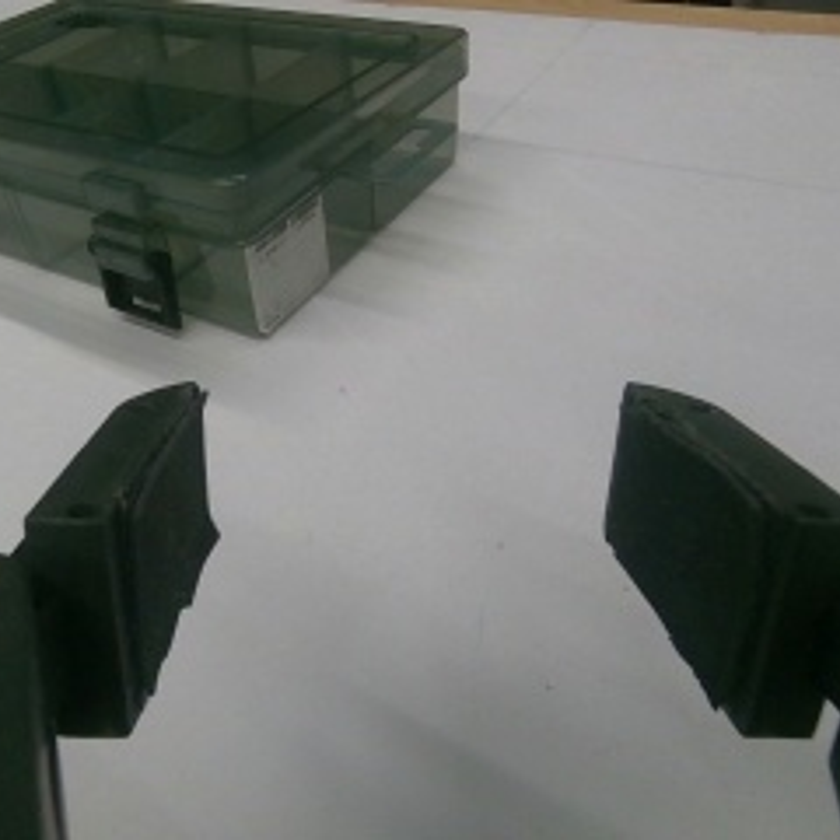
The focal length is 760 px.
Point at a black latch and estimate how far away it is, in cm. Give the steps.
Location: (124, 243)
Endpoints: (117, 216), (151, 319)
Apparent size = sqrt((151 - 117)^2 + (319 - 216)^2) = 108 px
True size ≈ 3.1 cm
Depth = focal length * true size / apparent size = 760 * 3.1 / 108 = 21.8 cm
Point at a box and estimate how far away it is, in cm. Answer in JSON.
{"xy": [173, 148], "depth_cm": 20.3}
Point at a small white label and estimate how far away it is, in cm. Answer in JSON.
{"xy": [285, 253], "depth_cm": 21.2}
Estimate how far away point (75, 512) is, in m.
0.072
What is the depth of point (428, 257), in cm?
24.6
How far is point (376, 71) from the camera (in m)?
0.239
